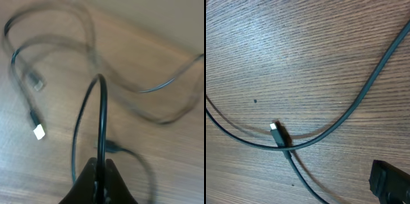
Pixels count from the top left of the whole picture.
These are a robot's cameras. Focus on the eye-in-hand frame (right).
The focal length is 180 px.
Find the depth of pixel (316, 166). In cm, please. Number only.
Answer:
18.7
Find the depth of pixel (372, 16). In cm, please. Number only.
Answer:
12.0
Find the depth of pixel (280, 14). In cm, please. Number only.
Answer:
13.9
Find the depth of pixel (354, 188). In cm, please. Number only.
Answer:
18.2
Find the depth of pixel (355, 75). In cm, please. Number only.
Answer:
13.8
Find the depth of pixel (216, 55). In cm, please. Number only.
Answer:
17.7
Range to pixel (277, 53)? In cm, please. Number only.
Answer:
15.3
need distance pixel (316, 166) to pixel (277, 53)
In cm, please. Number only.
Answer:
11.6
